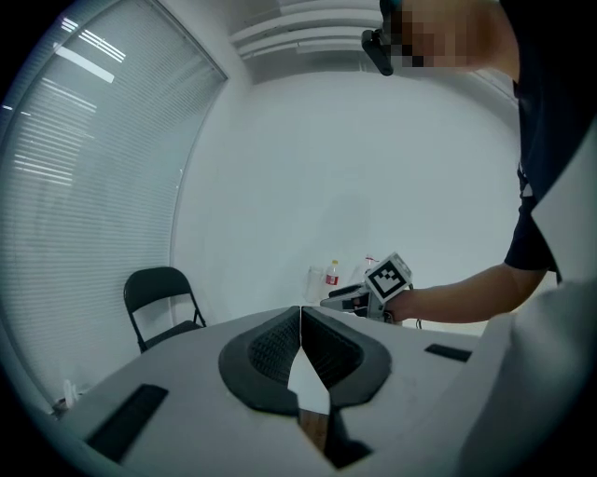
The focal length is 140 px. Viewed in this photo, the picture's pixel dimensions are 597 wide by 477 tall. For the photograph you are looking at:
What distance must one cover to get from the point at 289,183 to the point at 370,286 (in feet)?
2.533

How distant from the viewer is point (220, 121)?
34.74 inches

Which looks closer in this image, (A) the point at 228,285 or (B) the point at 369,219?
(B) the point at 369,219

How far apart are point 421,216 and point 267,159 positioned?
1.041 metres

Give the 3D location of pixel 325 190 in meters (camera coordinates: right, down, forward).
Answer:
(0.147, -0.277, 0.791)

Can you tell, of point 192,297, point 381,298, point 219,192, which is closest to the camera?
point 381,298

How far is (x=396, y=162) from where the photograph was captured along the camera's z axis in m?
0.690

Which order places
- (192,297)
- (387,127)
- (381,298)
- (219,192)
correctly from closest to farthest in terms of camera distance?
(381,298) < (387,127) < (192,297) < (219,192)

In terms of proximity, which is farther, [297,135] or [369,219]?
[297,135]

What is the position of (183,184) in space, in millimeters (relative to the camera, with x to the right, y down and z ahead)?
(-787, -359, 757)

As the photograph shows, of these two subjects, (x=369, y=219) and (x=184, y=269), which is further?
(x=184, y=269)

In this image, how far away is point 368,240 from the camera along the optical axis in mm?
717

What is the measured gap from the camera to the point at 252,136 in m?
0.953

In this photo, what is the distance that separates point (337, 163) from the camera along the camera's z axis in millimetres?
781

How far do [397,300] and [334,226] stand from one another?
1.872 ft

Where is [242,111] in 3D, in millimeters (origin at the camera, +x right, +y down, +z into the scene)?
(-541, -1208, 1014)

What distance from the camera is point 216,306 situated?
946 millimetres

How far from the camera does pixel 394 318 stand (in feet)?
0.762

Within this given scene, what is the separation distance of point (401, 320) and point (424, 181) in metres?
0.847

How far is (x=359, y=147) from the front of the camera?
0.750 meters

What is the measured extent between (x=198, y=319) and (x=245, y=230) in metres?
0.751

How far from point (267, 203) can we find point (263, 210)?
0.159 feet

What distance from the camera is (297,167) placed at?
0.843 metres
